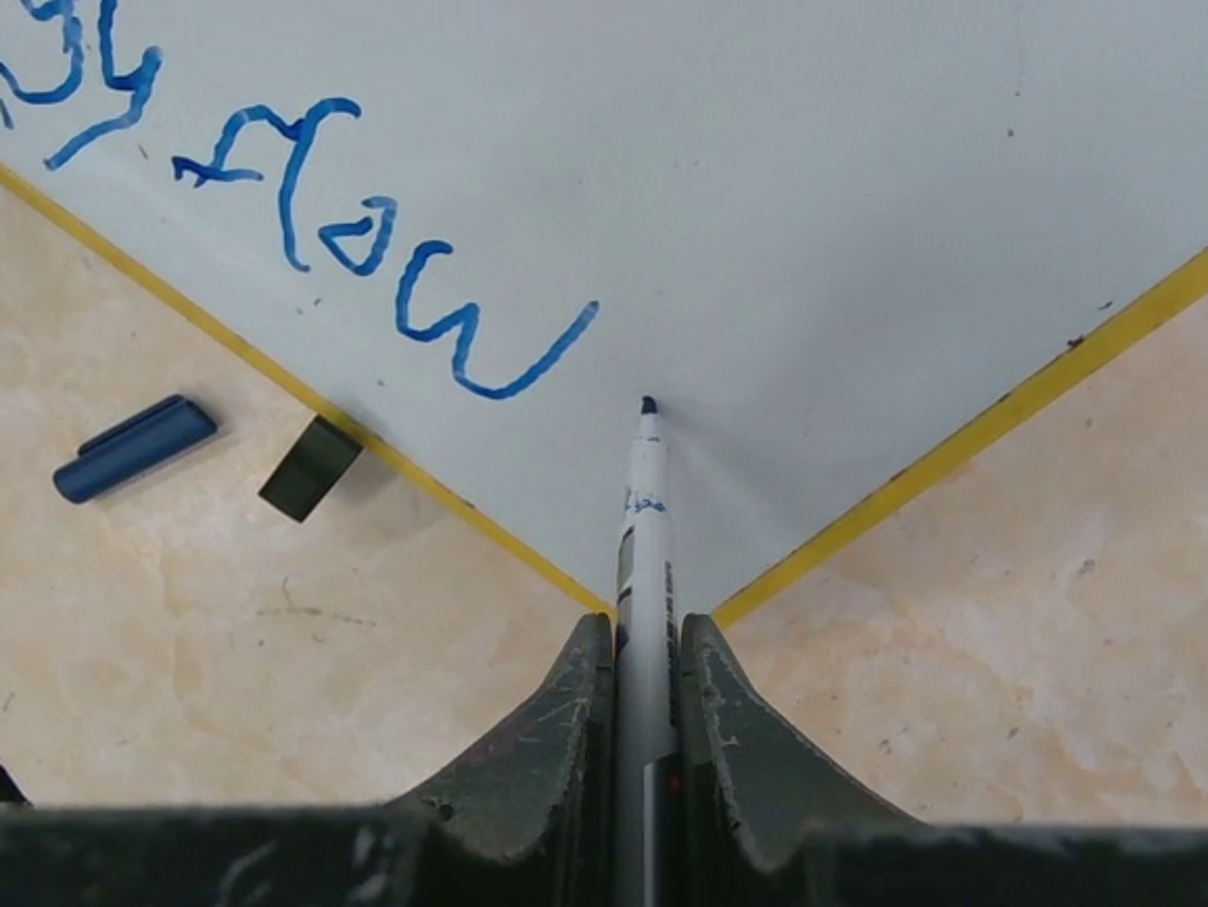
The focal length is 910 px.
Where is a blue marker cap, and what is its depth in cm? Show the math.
Pixel: (172, 427)
Opposite edges: (55, 486), (204, 410)
Size in pixels = √((204 - 55)² + (486 - 410)²) = 167 px
Physical size ≈ 4.3 cm
Depth = focal length × physical size / size in pixels = 910 × 4.3 / 167 = 23.4 cm
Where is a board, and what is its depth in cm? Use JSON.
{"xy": [799, 218], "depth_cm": 14.0}
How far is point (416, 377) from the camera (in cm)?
20.0
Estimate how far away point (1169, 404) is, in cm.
27.7
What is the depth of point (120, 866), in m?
0.03
